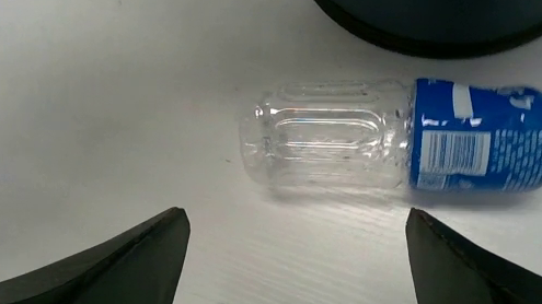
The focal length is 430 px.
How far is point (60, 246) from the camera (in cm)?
30.6
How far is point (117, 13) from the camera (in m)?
0.339
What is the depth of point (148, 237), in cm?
11.6
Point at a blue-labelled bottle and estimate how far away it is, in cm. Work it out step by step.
Position in the image: (435, 135)
Edges: (438, 190), (440, 80)
Apparent span = sqrt((440 - 438)**2 + (190 - 80)**2) = 110 px
Physical span ~ 5.9 cm
Distance = focal length * physical span / apparent span = 430 * 5.9 / 110 = 23.1 cm
